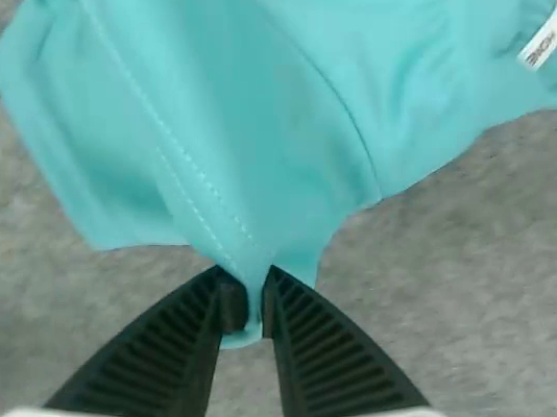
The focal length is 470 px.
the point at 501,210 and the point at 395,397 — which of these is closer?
the point at 395,397

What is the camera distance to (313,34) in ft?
0.582

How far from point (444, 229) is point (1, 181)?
21.1cm

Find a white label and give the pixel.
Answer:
[545, 42]

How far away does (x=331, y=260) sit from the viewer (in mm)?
241

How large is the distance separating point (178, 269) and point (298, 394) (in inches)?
6.26

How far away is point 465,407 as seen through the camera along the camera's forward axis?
0.288 m

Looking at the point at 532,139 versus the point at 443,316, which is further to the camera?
the point at 443,316

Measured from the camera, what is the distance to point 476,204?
9.17 inches

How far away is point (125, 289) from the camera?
9.45 inches

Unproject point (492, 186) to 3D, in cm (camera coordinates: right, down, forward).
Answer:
(10.5, -1.1, 22.9)

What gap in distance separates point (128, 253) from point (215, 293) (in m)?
0.128

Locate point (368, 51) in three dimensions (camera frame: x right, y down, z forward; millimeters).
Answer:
(35, -60, 180)

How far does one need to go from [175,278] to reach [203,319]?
136mm

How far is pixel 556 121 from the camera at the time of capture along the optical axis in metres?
0.217

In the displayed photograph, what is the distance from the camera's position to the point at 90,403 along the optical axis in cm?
8.0

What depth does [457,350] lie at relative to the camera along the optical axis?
0.270m
